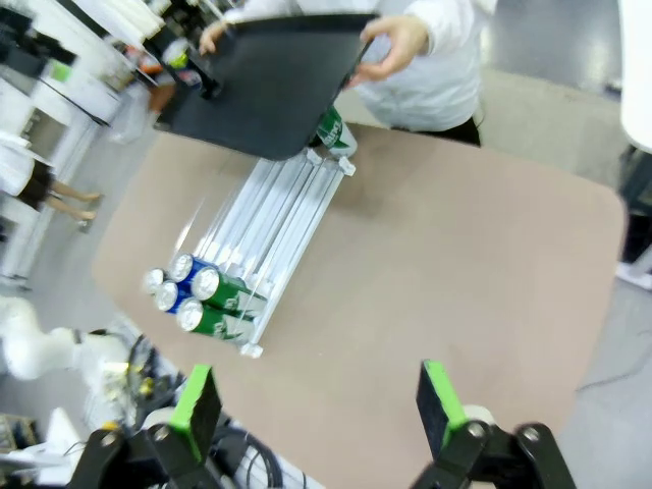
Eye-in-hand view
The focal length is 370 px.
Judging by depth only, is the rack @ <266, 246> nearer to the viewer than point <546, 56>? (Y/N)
Y
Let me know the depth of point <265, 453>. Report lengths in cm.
about 69.8 cm
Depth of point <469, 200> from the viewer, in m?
about 0.548 m
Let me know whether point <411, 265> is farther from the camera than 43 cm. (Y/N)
Y
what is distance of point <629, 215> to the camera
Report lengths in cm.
about 111.2 cm
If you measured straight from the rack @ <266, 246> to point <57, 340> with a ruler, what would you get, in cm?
about 61.7 cm
